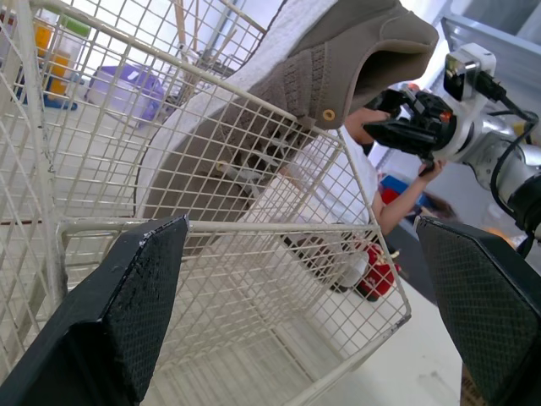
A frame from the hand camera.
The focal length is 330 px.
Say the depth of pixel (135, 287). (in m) 0.065 m.
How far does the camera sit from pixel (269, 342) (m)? 0.318 m.
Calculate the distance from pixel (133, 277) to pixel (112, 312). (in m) 0.009 m.
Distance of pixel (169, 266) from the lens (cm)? 8.5 cm.
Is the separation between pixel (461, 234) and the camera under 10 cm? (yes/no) Yes.
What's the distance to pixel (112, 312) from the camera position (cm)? 5.7 cm.
